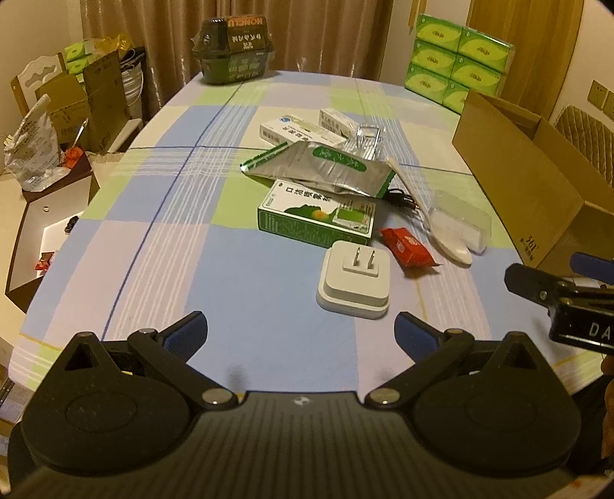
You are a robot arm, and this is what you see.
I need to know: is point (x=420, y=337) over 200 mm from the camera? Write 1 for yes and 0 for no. 0
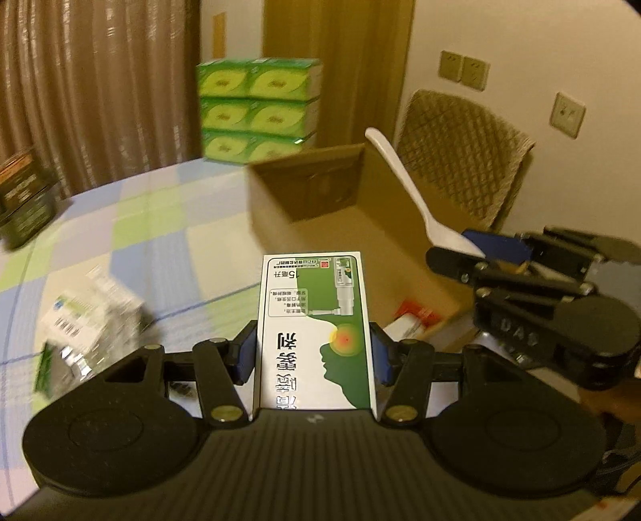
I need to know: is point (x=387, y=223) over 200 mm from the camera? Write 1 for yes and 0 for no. 1
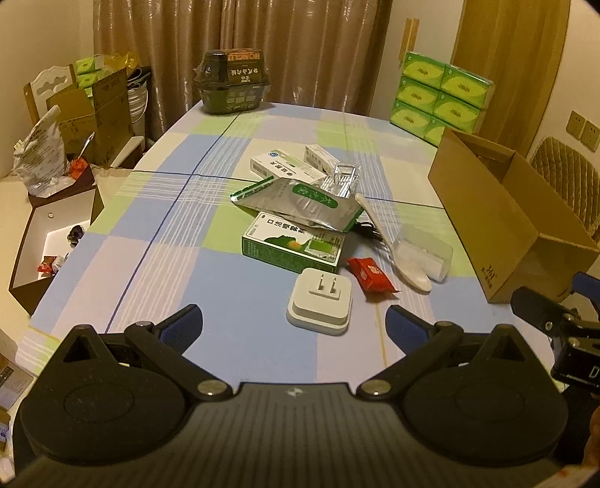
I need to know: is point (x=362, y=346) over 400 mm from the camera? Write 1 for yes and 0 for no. 0
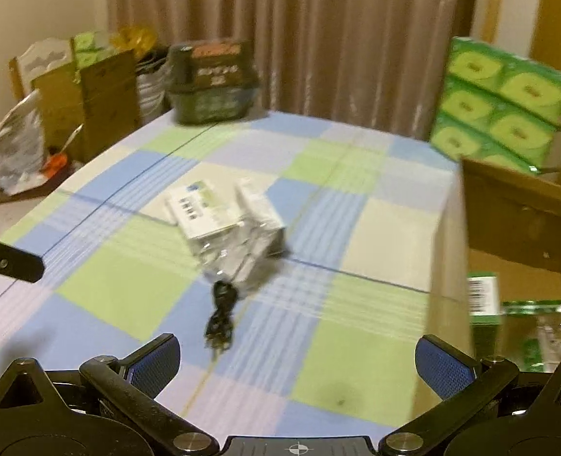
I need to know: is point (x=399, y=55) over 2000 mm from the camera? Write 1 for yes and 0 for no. 0
